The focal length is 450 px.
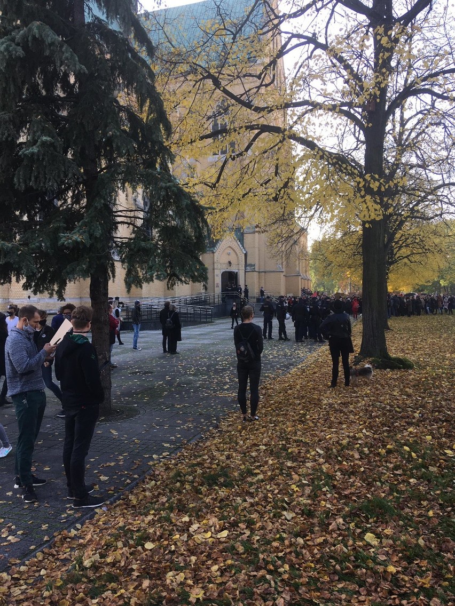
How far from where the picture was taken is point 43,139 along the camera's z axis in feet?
19.0

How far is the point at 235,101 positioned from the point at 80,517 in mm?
9474

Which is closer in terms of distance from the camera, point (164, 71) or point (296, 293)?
point (164, 71)

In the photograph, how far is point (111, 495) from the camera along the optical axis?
4.61 metres

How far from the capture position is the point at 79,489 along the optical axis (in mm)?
4363

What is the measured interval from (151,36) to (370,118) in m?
5.60

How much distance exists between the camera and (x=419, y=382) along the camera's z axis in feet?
29.9

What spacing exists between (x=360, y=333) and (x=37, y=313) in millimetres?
18639

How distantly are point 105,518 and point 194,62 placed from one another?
31.0ft

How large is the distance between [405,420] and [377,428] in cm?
58

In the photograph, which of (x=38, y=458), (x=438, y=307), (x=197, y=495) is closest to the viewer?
(x=197, y=495)

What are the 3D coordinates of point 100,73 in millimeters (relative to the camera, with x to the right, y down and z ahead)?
(-1923, -3477, 6777)

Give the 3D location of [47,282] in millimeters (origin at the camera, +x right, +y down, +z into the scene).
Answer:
(-2730, -311, 6773)

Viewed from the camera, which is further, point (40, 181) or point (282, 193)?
point (282, 193)

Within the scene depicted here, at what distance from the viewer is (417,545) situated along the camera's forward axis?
3.40 meters

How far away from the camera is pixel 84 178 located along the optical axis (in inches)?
279

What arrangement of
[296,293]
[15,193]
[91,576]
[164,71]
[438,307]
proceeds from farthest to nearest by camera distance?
[296,293], [438,307], [164,71], [15,193], [91,576]

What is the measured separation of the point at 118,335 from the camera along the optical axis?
15.9 metres

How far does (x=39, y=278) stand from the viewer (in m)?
6.69

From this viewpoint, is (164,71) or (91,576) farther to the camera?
(164,71)

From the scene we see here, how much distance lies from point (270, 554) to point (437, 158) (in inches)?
568

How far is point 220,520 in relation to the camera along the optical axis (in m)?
3.99

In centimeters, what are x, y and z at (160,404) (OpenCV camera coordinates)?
(-124, 189, 830)
